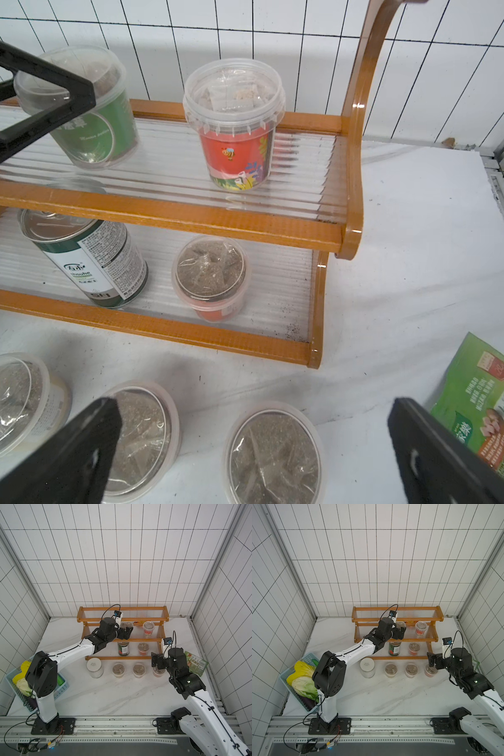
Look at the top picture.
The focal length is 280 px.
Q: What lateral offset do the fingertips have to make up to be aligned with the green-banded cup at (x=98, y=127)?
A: 12.2cm left
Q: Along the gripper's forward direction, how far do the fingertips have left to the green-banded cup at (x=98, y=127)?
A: 16.8cm
